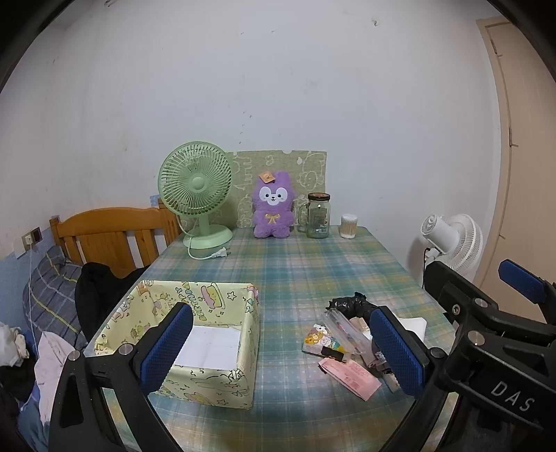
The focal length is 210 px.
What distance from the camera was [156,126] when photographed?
610 millimetres

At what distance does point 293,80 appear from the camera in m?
0.574

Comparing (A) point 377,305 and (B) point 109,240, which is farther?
(B) point 109,240

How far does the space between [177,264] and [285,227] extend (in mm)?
350

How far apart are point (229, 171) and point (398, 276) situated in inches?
20.71

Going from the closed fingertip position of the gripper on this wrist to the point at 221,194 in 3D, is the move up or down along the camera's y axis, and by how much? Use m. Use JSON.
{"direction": "up", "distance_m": 0.171}

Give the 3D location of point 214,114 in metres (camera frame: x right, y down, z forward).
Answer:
(-0.227, -0.444, 0.615)

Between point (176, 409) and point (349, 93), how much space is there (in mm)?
926

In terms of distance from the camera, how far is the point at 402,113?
0.614 metres

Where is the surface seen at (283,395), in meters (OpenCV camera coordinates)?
(0.003, 0.198, 0.228)

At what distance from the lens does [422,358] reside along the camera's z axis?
2.37 inches

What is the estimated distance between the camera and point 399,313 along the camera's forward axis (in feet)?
1.162

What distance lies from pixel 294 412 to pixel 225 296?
19.3 centimetres

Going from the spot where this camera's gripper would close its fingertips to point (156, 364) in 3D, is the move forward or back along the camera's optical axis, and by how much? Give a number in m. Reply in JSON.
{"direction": "back", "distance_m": 0.064}

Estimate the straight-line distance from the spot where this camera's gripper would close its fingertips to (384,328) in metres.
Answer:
0.065

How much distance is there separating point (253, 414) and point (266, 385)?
0.049m

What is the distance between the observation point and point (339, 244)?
64.7 centimetres

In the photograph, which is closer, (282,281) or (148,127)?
(282,281)

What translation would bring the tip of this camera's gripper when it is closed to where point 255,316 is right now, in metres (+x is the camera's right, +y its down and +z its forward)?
(-0.033, 0.065, 0.148)

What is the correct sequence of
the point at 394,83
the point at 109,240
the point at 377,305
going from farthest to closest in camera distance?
the point at 109,240 > the point at 394,83 > the point at 377,305

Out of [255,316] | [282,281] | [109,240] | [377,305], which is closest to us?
[255,316]

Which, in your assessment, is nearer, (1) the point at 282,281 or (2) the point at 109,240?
(1) the point at 282,281

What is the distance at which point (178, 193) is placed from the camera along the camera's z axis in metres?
0.512

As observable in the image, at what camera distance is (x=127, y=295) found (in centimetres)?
40.4

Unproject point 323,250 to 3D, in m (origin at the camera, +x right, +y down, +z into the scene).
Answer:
(0.125, 0.020, 0.615)

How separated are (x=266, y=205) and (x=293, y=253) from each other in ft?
0.598

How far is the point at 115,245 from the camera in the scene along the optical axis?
0.772m
